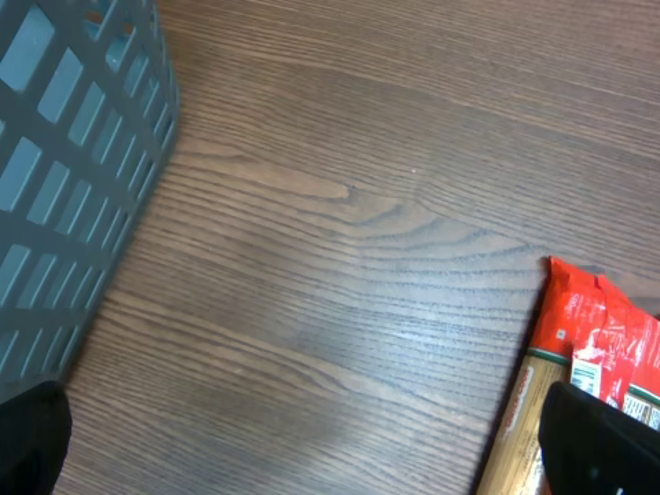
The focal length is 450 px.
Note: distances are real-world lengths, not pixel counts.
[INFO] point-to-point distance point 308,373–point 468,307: 12 cm
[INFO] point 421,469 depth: 29 cm
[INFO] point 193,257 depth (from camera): 31 cm
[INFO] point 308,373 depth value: 30 cm
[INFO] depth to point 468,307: 31 cm
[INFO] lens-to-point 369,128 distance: 34 cm
